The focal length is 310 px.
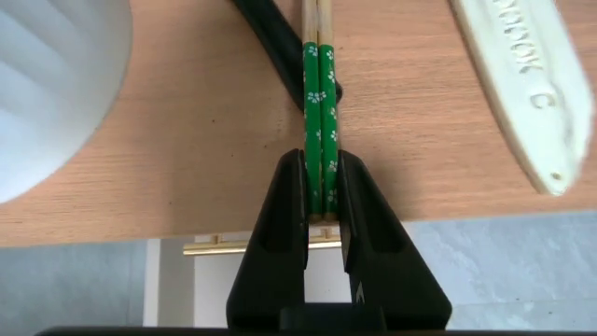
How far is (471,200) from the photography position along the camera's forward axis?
0.165 meters

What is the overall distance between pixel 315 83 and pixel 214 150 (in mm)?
70

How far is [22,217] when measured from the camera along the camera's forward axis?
0.526ft

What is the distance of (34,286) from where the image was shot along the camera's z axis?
92.0cm

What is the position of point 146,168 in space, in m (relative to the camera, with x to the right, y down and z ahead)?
(-0.082, 0.001, 0.167)

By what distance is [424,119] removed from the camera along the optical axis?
0.173m

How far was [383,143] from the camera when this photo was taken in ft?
0.557

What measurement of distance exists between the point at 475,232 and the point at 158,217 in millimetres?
980

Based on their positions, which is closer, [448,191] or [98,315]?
[448,191]

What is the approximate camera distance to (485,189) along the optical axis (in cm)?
16.7

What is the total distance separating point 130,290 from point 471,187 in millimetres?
1018

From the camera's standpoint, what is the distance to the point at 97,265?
929mm

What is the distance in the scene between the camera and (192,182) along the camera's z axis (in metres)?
0.166

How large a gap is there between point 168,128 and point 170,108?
0.44 inches

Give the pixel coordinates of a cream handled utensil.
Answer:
(522, 84)

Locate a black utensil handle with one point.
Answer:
[275,56]

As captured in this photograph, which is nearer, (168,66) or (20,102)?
(20,102)

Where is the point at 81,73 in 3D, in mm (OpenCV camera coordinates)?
(-98, -43, 139)

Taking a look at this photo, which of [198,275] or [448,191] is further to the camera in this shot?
[198,275]
